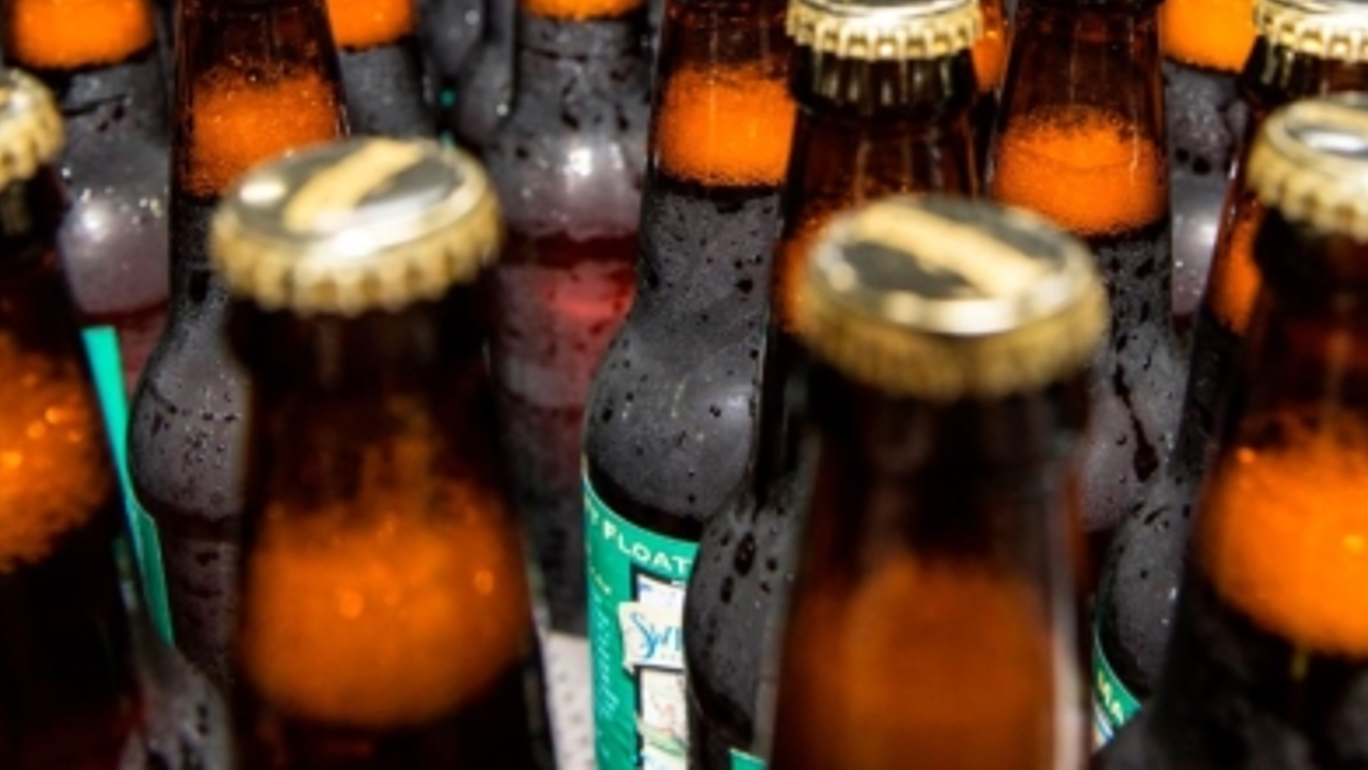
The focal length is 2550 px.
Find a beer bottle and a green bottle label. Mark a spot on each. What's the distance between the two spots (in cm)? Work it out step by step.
Beer bottle: at (572, 159), depth ≈ 63.4 cm
Green bottle label: at (117, 439), depth ≈ 61.4 cm
Gap across the image ≈ 12.7 cm
Depth gap = 63.4 - 61.4 = 2.0 cm
Total distance = √(gap across the image² + depth gap²) = √(12.7² + 2.0²) = 12.9 cm
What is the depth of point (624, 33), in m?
0.62
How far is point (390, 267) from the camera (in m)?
0.38
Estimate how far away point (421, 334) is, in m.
0.38
